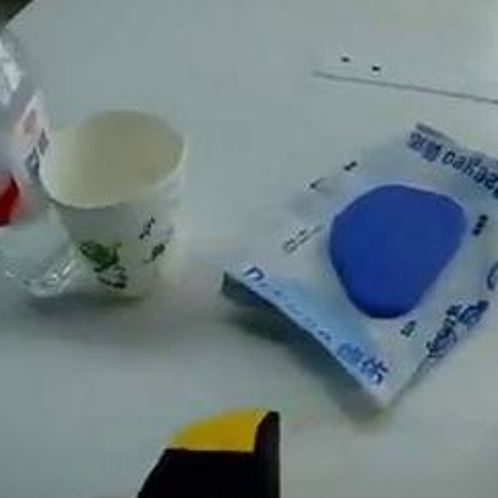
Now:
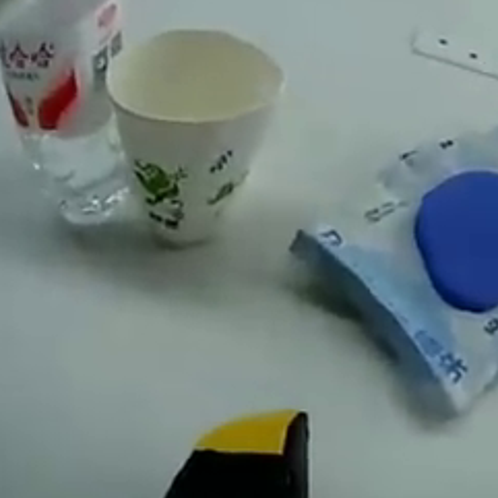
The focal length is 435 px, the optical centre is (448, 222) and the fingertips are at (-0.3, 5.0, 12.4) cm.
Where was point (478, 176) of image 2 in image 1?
[383, 191]
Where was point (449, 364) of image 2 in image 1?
[371, 368]
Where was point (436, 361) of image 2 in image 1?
[358, 368]
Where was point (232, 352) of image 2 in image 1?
[186, 385]
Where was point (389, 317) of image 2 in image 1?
[311, 338]
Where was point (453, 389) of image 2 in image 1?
[377, 390]
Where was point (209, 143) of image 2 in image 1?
[134, 215]
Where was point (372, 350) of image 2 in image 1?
[303, 366]
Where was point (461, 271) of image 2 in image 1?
[376, 283]
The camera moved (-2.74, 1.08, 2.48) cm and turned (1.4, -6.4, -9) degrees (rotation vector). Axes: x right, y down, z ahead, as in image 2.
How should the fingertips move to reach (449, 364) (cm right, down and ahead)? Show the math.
Same point in image 1: (371, 368)
Lens distortion: too large to triangulate
Depth ≈ 18.1 cm
Right of the camera ≈ 0.1 cm
Down from the camera ≈ 6.1 cm
From the fingertips = (right, down, depth) - fingertips = (0.1, 6.1, 18.1) - (-0.3, 5.0, 12.4) = (0.4, 1.1, 5.7) cm
If I closed now, would that point be between the fingertips? no
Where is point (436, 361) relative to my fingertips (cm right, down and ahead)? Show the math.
Same point in image 1: (358, 368)
Lens distortion: too large to triangulate
Depth ≈ 17.8 cm
Right of the camera ≈ -0.5 cm
Down from the camera ≈ 5.9 cm
From the fingertips = (right, down, depth) - fingertips = (-0.5, 5.9, 17.8) - (-0.3, 5.0, 12.4) = (-0.2, 0.9, 5.4) cm
If I closed now, would that point be between the fingertips? no
